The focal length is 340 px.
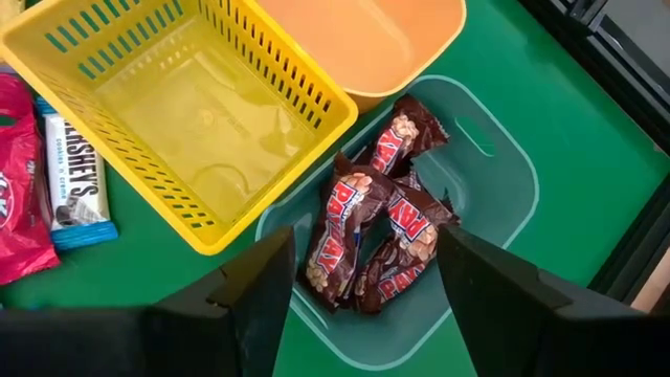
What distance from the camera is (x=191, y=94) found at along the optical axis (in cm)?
23.0

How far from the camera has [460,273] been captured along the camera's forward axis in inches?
3.60

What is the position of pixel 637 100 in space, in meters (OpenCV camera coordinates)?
(0.257, -0.075, 0.285)

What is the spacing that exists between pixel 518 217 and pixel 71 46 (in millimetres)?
275

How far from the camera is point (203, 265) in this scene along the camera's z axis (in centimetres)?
21.7

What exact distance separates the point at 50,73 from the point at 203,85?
0.08 metres

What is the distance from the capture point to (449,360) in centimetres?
23.5

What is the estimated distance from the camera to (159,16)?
0.22 metres

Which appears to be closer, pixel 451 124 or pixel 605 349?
pixel 605 349

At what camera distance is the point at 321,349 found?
22.2cm

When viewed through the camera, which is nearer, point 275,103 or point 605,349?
point 605,349

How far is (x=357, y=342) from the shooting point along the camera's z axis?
0.18 meters

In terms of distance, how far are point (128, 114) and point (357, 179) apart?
156 mm

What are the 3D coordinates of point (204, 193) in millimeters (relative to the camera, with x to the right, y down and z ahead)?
(-84, 3, 221)

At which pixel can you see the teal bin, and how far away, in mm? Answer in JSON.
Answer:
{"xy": [492, 179], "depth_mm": 224}

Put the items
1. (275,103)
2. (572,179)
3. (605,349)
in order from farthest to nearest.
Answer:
1. (572,179)
2. (275,103)
3. (605,349)

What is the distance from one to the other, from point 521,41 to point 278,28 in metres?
0.22

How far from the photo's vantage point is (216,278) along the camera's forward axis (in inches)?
2.79
